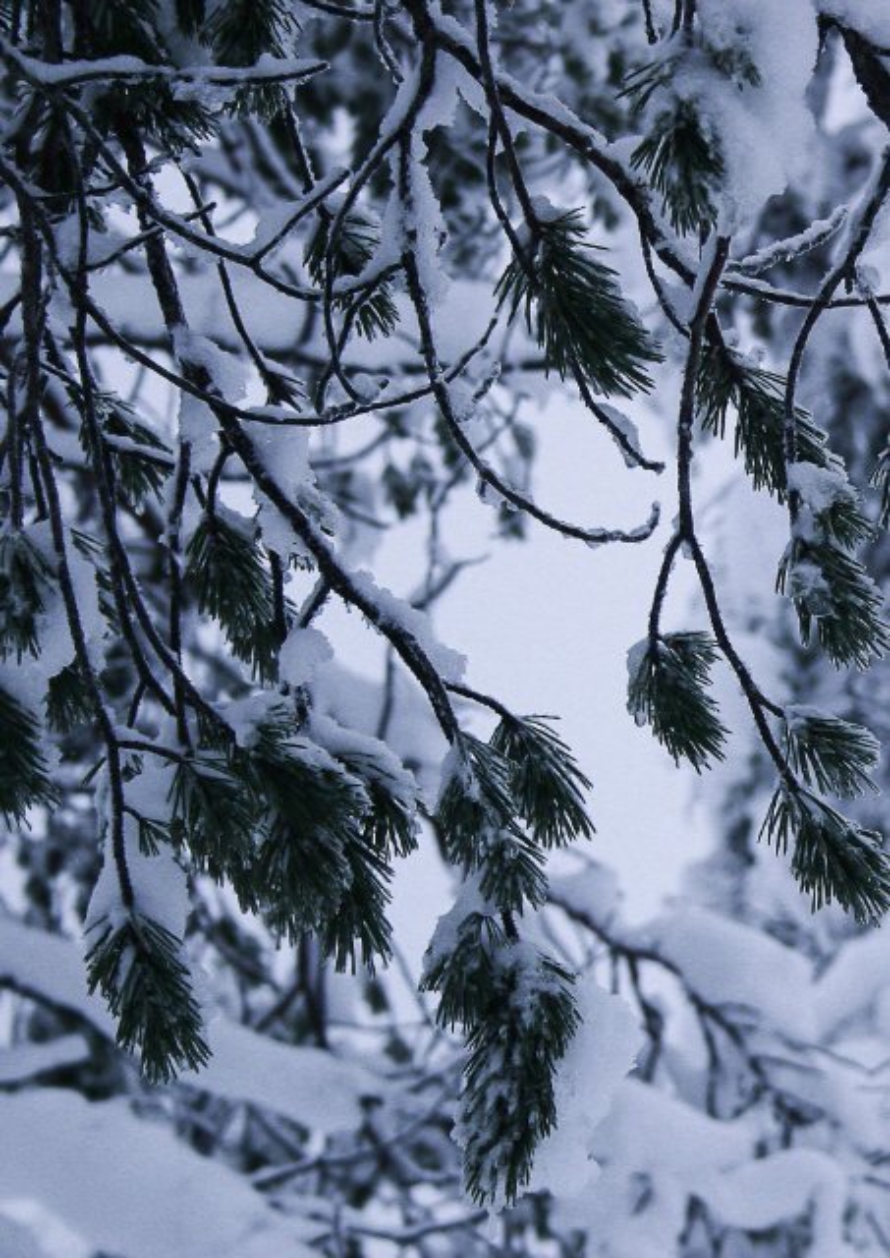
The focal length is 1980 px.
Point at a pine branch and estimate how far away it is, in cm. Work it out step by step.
Position in the image: (578, 309)
Opposite edges: (531, 238), (633, 392)
Span in pixels = √((633 − 531)² + (392 − 238)²) = 185 px
Real span ≈ 9.6 cm
Depth = focal length × real span / span in pixels = 1980 × 9.6 / 185 = 102.7 cm
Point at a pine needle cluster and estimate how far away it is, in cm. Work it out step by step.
Position in the image: (501, 1050)
Opposite edges: (494, 916), (509, 1200)
Span in pixels = √((509 − 494)² + (1200 − 916)²) = 284 px
Real span ≈ 15.6 cm
Depth = focal length × real span / span in pixels = 1980 × 15.6 / 284 = 108.8 cm
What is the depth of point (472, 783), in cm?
109.8
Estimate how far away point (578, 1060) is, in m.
1.112
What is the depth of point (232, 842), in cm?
103.6
